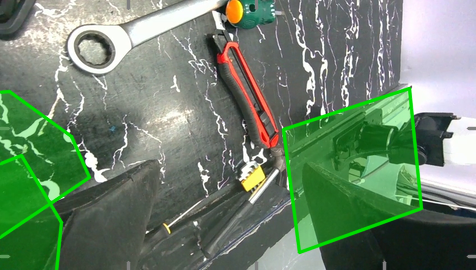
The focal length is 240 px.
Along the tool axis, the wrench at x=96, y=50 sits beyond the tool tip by 9 cm.
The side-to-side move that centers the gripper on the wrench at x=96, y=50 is 11 cm left.
